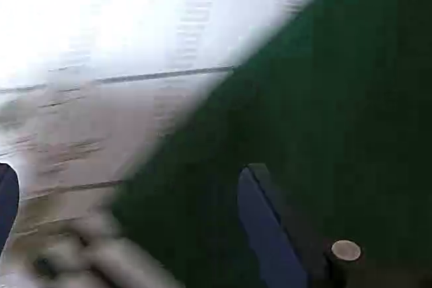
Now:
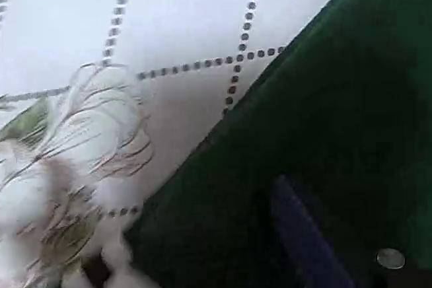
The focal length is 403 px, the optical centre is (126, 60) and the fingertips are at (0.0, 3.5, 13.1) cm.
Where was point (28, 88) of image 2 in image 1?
[9, 84]
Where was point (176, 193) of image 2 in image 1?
[149, 176]
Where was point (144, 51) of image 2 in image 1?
[107, 62]
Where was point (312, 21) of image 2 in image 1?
[248, 49]
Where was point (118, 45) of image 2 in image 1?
[85, 56]
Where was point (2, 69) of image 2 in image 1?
out of view
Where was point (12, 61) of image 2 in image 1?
out of view
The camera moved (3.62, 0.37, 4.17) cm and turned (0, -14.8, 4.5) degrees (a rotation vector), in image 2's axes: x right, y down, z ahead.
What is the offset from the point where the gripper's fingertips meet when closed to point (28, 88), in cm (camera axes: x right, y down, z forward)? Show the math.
Same point in image 1: (9, 84)
Lens distortion: small
Corrected for the turn = (9, 84) rotated by (0, 14.8, -4.5) degrees = (118, 88)
Disparity in x = 118 - 28 = 90 px
Pixels from centre = 118 - 126 = -8 px
Depth = (focal length * move right - pixels from centre * move ahead) / disparity = (403 * 3.62 - (-8) * 4.17) / 90 = (1458.86 - (-33.36)) / 90 = 1492.22 / 90 = 16.6 cm
Right of the camera = (x - centre x) * depth / focal length = (28 - 126) * 16.6 / 403 = -4.0 cm
Down from the camera = (y - centre y) * depth / focal length = (88 - 60) * 16.6 / 403 = 1.2 cm
From the fingertips = (right, down, depth) - fingertips = (-4.0, 1.2, 16.6) - (0.0, 3.5, 13.1) = (-4.0, -2.3, 3.5) cm
Between the fingers? no
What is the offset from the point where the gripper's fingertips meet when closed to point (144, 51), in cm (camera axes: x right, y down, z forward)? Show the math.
Same point in image 1: (107, 62)
Lens distortion: small
Corrected for the turn = (107, 62) rotated by (0, 14.8, -4.5) degrees = (213, 59)
Disparity in x = 213 - 144 = 69 px
Pixels from centre = 213 - 126 = 87 px
Depth = (focal length * move right - pixels from centre * move ahead) / disparity = (403 * 3.62 - 87 * 4.17) / 69 = (1458.86 - 362.79) / 69 = 1096.07 / 69 = 15.9 cm
Right of the camera = (x - centre x) * depth / focal length = (144 - 126) * 15.9 / 403 = 0.7 cm
Down from the camera = (y - centre y) * depth / focal length = (51 - 60) * 15.9 / 403 = -0.4 cm
From the fingertips = (right, down, depth) - fingertips = (0.7, -0.4, 15.9) - (0.0, 3.5, 13.1) = (0.7, -3.9, 2.8) cm
Between the fingers? no
